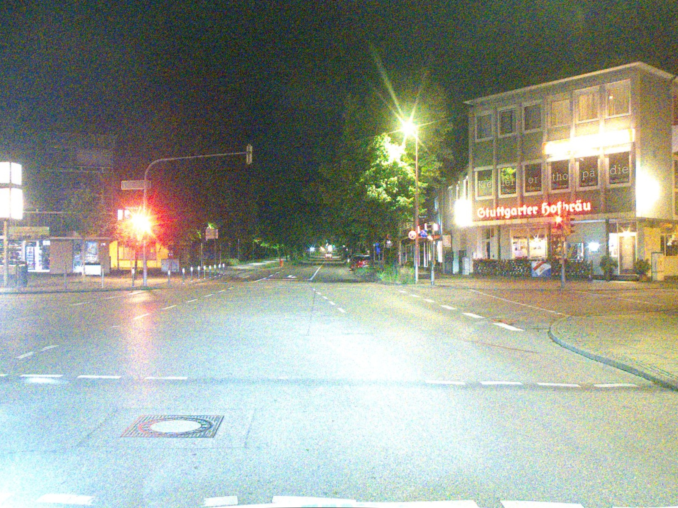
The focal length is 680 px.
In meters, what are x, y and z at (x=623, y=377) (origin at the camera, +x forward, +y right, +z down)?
(8.94, 3.67, 1.52)

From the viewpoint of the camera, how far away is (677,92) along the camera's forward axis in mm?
36810

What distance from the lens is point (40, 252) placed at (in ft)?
169

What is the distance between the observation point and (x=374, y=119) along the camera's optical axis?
42.6 metres

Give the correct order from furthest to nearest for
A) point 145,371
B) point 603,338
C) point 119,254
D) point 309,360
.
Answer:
point 119,254 > point 603,338 > point 309,360 > point 145,371

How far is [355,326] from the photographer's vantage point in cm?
1466

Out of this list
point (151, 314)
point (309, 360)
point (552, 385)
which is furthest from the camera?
point (151, 314)

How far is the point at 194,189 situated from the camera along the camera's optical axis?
2472 inches

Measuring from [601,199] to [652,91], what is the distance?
5672 millimetres

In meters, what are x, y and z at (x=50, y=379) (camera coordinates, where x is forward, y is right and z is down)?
(8.06, -3.44, 1.42)

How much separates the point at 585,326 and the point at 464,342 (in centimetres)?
338

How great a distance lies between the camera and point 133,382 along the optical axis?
811 centimetres

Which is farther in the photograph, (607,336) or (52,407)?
(607,336)

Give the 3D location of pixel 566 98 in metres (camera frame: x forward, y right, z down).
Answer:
(36.92, 12.15, -7.95)

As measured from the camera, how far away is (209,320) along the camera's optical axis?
50.6 feet

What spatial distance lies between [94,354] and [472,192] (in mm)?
33268

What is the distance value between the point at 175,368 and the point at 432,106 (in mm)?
33209

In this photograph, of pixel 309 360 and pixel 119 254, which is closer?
pixel 309 360

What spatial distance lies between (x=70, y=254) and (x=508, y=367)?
4799 centimetres

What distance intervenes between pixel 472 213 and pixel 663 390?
109ft

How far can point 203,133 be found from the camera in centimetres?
6073

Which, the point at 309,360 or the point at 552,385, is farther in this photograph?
the point at 309,360

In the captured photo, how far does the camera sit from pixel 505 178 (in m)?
39.9
